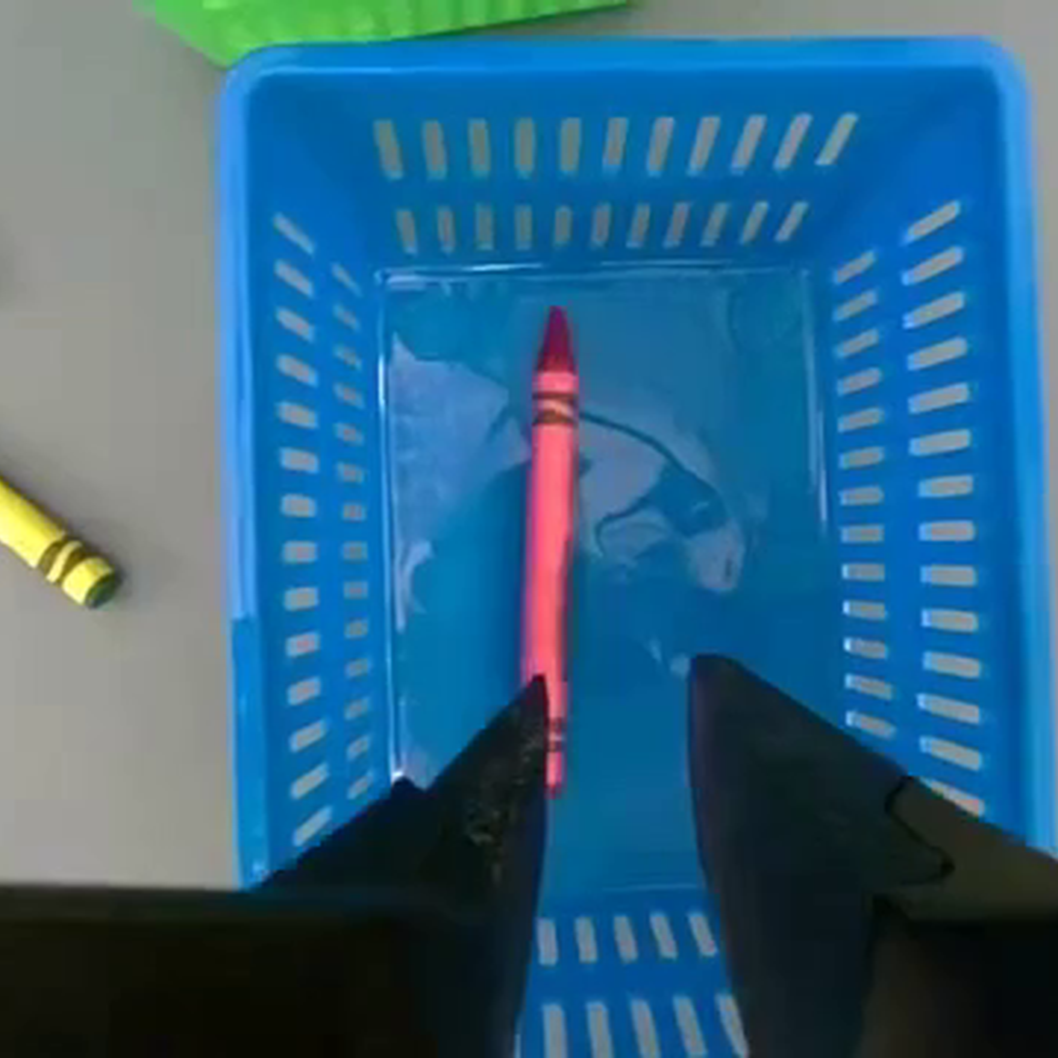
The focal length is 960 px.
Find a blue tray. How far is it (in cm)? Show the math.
Position in the image: (274, 442)
Opposite edges: (228, 559), (1048, 535)
Size in the image = √((1048 - 228)² + (559 - 535)²) = 820 px
Real size ≈ 11.3 cm
Depth = focal length × real size / size in the image = 960 × 11.3 / 820 = 13.2 cm
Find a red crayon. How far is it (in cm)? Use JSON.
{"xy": [548, 530], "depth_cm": 17.9}
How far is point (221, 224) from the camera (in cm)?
13.2
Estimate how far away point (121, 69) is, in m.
0.189
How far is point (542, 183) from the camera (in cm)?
15.9
